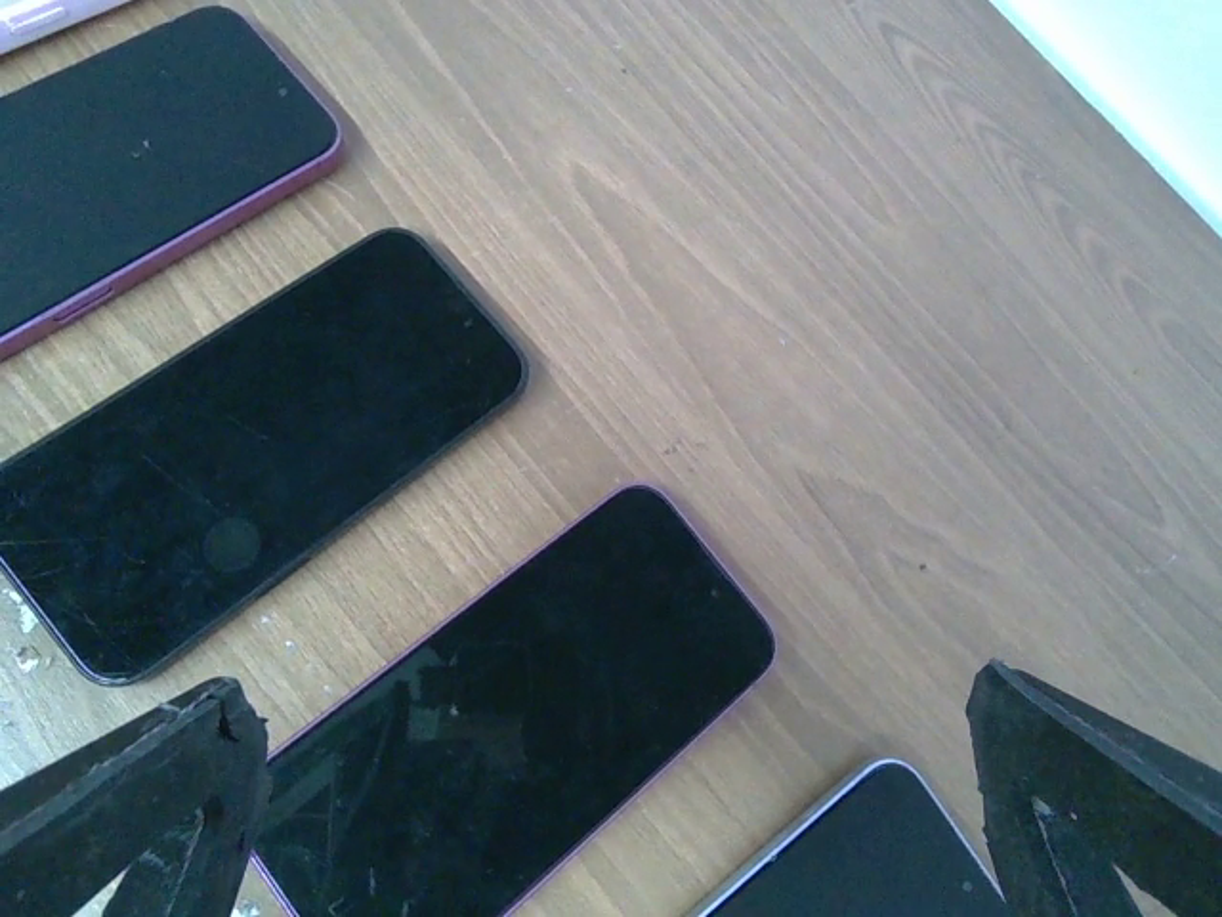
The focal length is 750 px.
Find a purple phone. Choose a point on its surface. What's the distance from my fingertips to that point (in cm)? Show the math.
Where the fingertips would meet: at (617, 718), depth ~ 9.6 cm
Purple phone: at (443, 791), depth ~ 19.7 cm
Ahead = object depth - fingertip depth = 19.7 - 9.6 = 10.1 cm
Right of the fingertips ~ -4.6 cm
Down from the fingertips ~ 5.5 cm
Total distance = sqrt(ahead**2 + right**2 + down**2) = sqrt(10.1**2 + (-4.6)**2 + 5.5**2) = 12.4 cm
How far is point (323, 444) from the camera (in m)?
0.216
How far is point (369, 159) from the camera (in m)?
0.254
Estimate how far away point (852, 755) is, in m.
0.230
